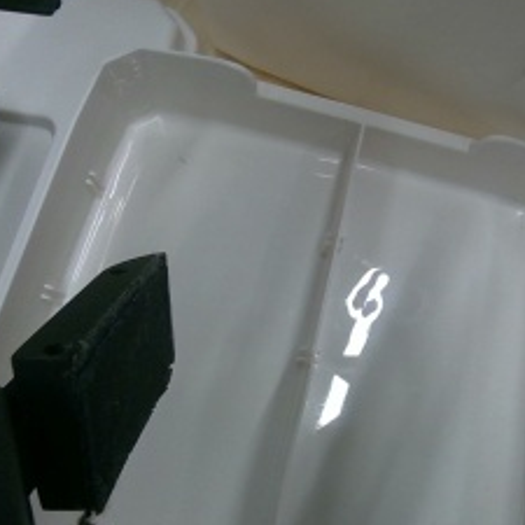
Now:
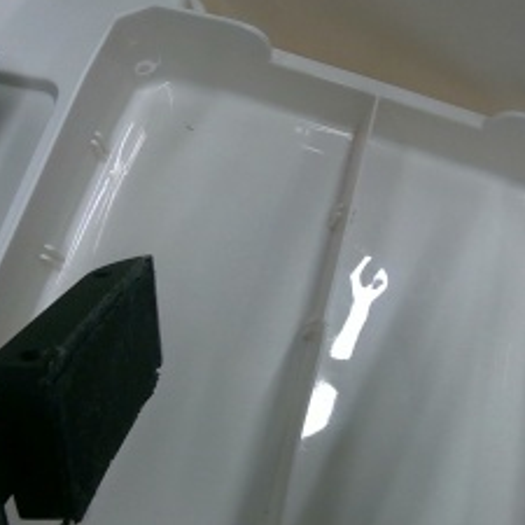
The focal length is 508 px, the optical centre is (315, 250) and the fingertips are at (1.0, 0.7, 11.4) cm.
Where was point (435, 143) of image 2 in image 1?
[423, 165]
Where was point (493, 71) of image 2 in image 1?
[477, 97]
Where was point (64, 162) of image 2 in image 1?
[59, 203]
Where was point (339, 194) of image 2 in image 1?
[329, 220]
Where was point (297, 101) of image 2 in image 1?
[286, 130]
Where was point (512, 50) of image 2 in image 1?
[493, 78]
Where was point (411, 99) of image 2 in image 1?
[397, 125]
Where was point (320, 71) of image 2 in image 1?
[306, 102]
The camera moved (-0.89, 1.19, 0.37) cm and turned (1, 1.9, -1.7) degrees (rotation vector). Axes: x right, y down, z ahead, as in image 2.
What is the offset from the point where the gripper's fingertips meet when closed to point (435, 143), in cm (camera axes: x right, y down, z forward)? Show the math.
Match in image 1: (423, 165)
Lens distortion: small
Corrected for the turn = (423, 165) rotated by (-1, -1.9, 1.7) degrees = (408, 178)
Shift in y = 178 - 143 = 35 px
Pixels from centre = 178 - 250 = -72 px
Depth = (focal length · move down - pixels from centre · move ahead) / shift = (508 · 1.19 - (-72) · 0.37) / 35 = (604.52 - (-26.64)) / 35 = 631.16 / 35 = 18.0 cm
Right of the camera = (x - centre x) · depth / focal length = (435 - 315) · 18.0 / 508 = 4.3 cm
Down from the camera = (y - centre y) · depth / focal length = (143 - 250) · 18.0 / 508 = -3.8 cm
Offset = (right, down, depth) - fingertips = (4.3, -3.8, 18.0) - (1.0, 0.7, 11.4) = (3.3, -4.5, 6.6) cm
Between the fingers? no
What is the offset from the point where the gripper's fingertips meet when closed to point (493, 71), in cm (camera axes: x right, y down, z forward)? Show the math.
Match in image 1: (477, 97)
Lens distortion: small
Corrected for the turn = (477, 97) rotated by (-1, -1.9, 1.7) degrees = (462, 113)
Shift in y = 113 - 71 = 42 px
Pixels from centre = 113 - 250 = -137 px
Depth = (focal length · move down - pixels from centre · move ahead) / shift = (508 · 1.19 - (-137) · 0.37) / 42 = (604.52 - (-50.69)) / 42 = 655.21 / 42 = 15.6 cm
Right of the camera = (x - centre x) · depth / focal length = (493 - 315) · 15.6 / 508 = 5.5 cm
Down from the camera = (y - centre y) · depth / focal length = (71 - 250) · 15.6 / 508 = -5.5 cm
Offset = (right, down, depth) - fingertips = (5.5, -5.5, 15.6) - (1.0, 0.7, 11.4) = (4.5, -6.2, 4.2) cm
Between the fingers? no
